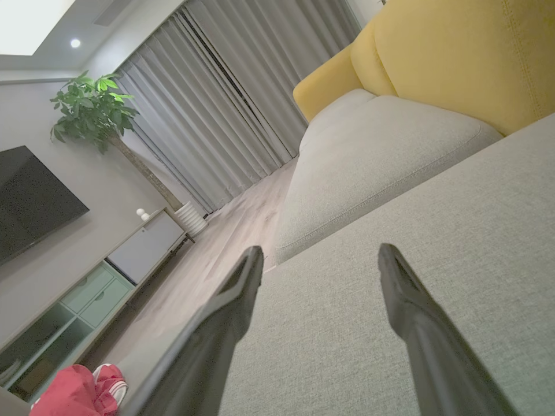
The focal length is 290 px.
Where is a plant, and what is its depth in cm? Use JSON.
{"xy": [90, 107], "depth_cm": 265.1}
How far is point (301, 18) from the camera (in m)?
3.04
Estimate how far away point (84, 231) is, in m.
2.47
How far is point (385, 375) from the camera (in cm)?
20.7
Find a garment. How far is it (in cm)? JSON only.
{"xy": [81, 393], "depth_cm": 38.2}
